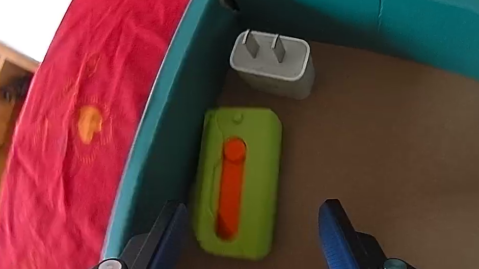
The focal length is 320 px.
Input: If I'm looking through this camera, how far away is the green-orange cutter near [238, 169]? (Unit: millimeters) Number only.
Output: 142
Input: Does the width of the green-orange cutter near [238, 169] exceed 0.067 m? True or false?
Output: False
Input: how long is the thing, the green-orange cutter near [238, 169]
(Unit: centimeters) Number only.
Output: 6.9
